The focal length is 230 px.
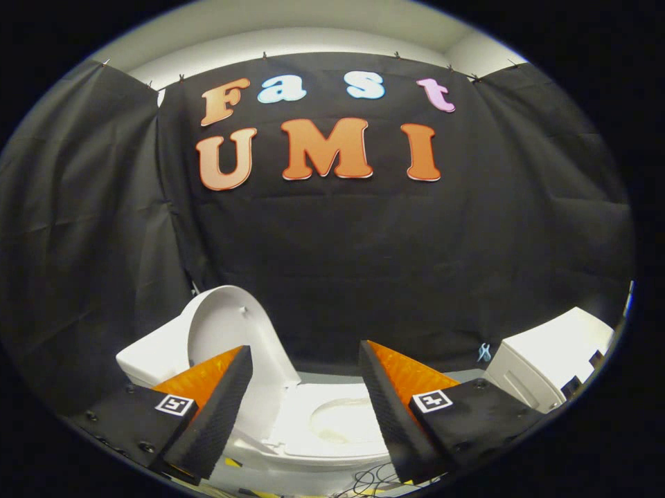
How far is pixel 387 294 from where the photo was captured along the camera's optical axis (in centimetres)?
99.2

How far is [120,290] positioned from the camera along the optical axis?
0.635 meters

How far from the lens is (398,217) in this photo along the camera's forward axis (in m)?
0.948

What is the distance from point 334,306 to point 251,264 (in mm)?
451

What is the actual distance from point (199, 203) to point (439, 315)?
1.376m

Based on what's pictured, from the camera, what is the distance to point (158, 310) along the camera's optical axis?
2.568ft

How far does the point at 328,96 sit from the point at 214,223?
3.104ft

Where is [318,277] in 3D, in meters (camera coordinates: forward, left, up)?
(1.001, 0.062, -0.143)

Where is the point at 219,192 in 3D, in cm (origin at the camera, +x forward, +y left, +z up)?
(97.7, 53.9, 32.4)

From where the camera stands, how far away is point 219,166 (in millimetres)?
952

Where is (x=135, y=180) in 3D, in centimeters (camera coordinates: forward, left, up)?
(75.3, 95.6, 41.7)

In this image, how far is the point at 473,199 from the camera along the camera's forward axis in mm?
913

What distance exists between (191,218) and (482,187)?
1493mm

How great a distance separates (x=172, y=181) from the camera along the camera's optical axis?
3.091 feet

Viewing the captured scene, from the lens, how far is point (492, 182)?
888 millimetres

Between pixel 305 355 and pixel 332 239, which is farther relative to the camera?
pixel 305 355

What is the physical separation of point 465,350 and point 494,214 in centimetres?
84.3

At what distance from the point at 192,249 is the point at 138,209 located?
1.255ft

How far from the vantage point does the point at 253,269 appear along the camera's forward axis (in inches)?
40.52

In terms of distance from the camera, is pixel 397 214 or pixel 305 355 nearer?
pixel 397 214
